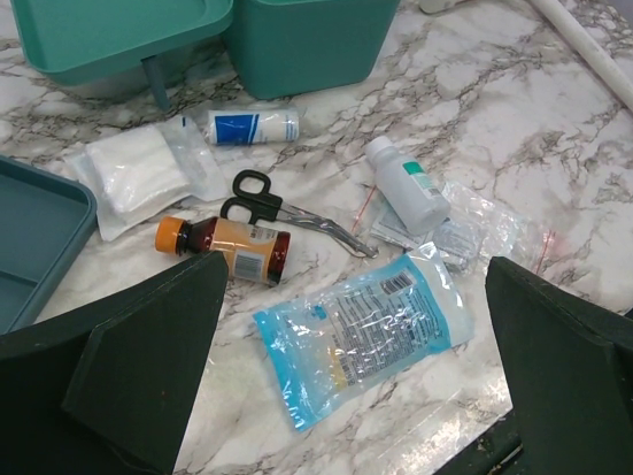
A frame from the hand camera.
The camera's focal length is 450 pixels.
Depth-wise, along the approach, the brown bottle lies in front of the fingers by 11.7 centimetres.
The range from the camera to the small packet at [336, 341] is 35.9 centimetres.
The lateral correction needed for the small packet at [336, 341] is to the left.
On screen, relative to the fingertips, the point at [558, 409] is lower.
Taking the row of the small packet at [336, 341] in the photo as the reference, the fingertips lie above it.
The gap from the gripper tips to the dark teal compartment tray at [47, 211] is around 32.8 centimetres.
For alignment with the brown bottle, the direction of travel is left.
